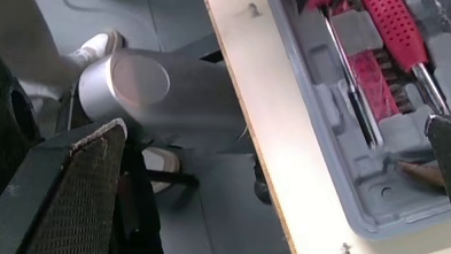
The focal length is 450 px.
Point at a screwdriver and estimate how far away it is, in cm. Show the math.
Position in the image: (397, 27)
Edge pixels: (391, 53), (420, 38)
Apparent size = √((420 - 391)² + (53 - 38)²) = 33 px
True size ≈ 2.0 cm
Distance = focal length × true size / apparent size = 450 × 2.0 / 33 = 27.3 cm
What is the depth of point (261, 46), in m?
0.325
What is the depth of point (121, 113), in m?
0.413
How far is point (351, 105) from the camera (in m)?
0.278
